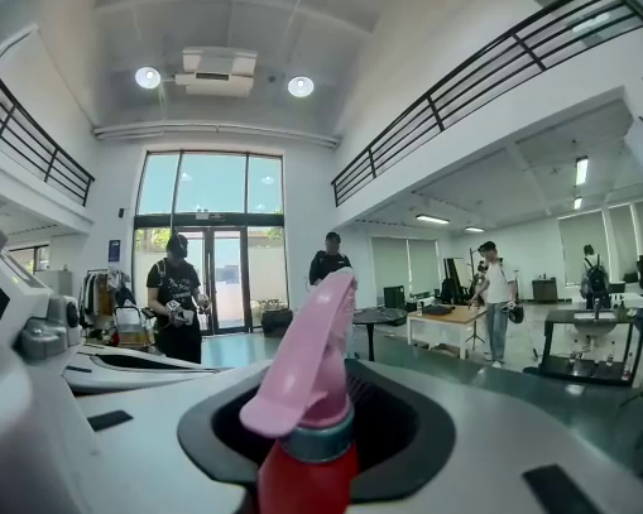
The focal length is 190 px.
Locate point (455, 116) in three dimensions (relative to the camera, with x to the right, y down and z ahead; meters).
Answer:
(1.525, -1.648, 1.664)

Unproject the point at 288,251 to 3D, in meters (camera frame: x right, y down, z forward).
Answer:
(-0.660, -0.104, 3.799)

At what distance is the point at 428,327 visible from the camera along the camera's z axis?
3292 mm

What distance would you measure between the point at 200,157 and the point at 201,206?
1.193m

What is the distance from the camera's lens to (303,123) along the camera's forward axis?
4.015 metres

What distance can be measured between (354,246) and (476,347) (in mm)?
3101

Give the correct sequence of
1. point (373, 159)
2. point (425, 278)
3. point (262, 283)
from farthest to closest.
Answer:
point (425, 278), point (262, 283), point (373, 159)

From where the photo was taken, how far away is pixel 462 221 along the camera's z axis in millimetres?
4330

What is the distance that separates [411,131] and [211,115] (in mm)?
3897

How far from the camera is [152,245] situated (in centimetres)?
301.2

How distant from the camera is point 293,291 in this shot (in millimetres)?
3731

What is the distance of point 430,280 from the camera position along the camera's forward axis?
17.534 ft

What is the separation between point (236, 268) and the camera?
3.578m

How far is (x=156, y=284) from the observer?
1.307 meters

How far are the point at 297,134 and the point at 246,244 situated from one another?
8.722ft

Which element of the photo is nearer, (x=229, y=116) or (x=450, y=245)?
(x=229, y=116)

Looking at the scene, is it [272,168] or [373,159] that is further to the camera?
[272,168]

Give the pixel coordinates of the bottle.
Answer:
(305, 452)
